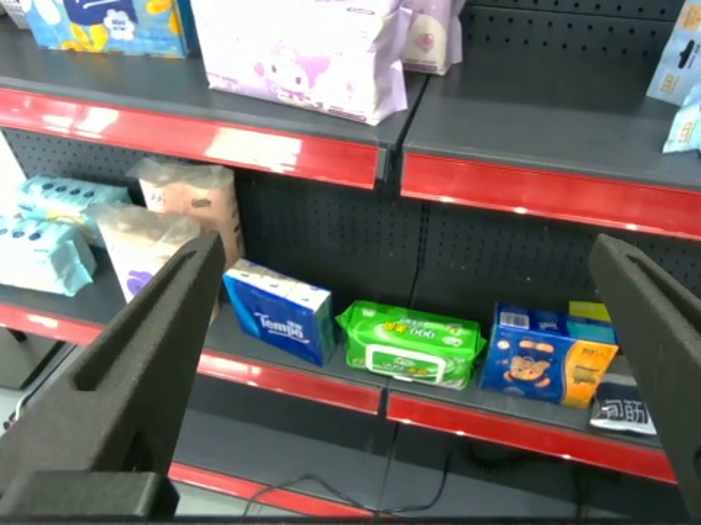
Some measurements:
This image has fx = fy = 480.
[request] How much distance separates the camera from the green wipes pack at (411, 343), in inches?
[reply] 25.0
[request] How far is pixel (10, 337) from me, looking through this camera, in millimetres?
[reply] 1212
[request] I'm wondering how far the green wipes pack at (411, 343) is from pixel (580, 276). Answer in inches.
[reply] 13.7
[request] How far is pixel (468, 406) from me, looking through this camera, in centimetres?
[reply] 65.6
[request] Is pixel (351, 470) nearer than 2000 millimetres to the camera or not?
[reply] yes
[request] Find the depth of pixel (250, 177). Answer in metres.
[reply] 0.838
